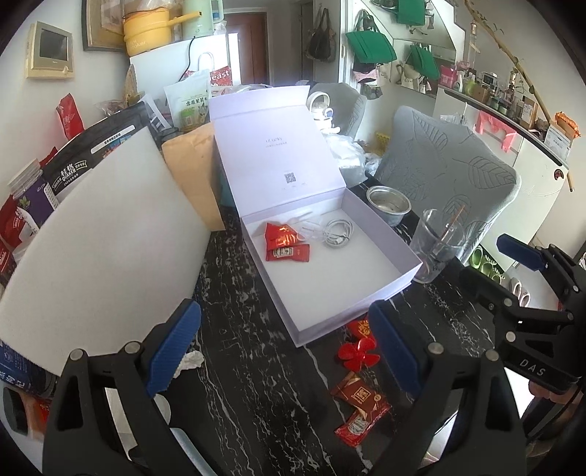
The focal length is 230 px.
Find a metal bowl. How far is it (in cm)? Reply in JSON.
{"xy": [391, 205], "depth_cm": 46.9}
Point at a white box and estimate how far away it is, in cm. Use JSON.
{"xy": [267, 134], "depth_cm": 42.7}
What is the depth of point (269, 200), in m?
0.401
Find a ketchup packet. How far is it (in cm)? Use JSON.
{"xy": [297, 253], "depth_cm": 38.9}
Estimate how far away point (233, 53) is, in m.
0.785
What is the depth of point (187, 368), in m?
0.244
